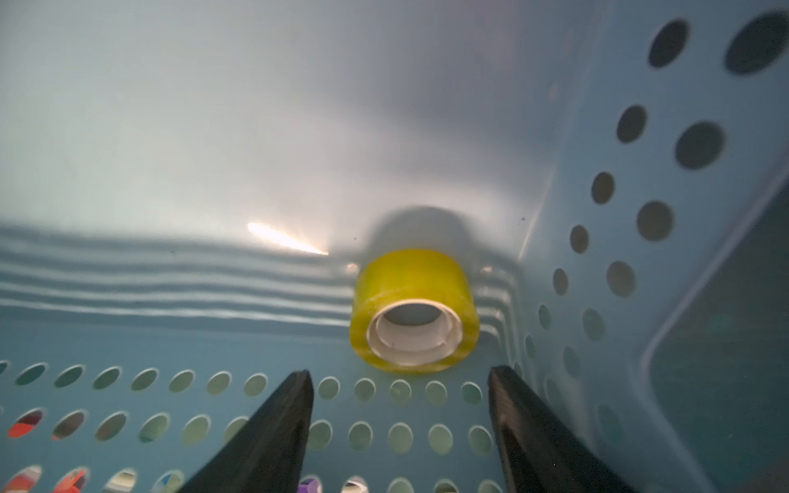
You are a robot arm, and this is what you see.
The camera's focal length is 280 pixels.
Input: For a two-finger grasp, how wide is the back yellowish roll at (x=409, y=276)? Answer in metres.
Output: 0.042 m wide.
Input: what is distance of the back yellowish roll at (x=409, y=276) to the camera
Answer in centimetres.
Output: Approximately 9.1 cm.
